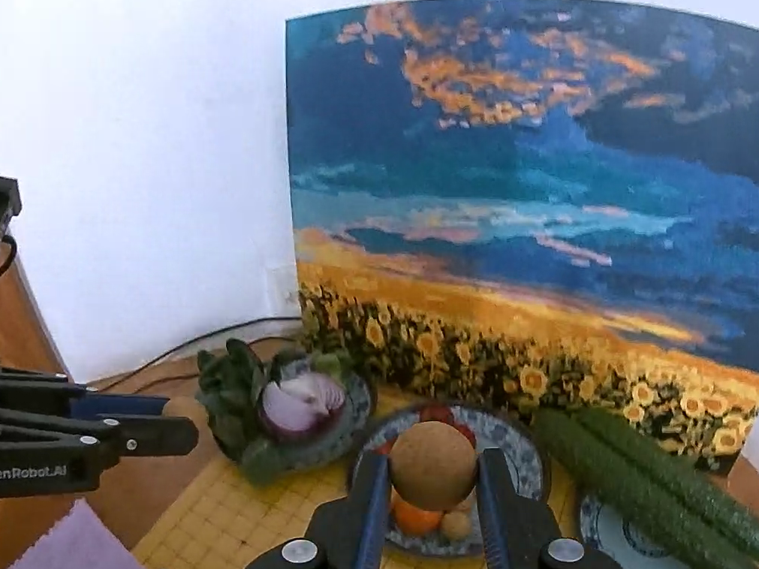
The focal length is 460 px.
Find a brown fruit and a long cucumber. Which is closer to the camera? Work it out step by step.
Brown fruit: at (432, 462), depth ≈ 11.3 cm
Long cucumber: at (591, 462), depth ≈ 34.9 cm
Comparison: 11.3 < 34.9
Answer: brown fruit
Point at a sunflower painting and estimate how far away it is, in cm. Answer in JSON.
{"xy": [545, 200], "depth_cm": 35.0}
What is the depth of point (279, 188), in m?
0.50
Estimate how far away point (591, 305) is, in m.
0.37
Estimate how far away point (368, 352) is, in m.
0.51
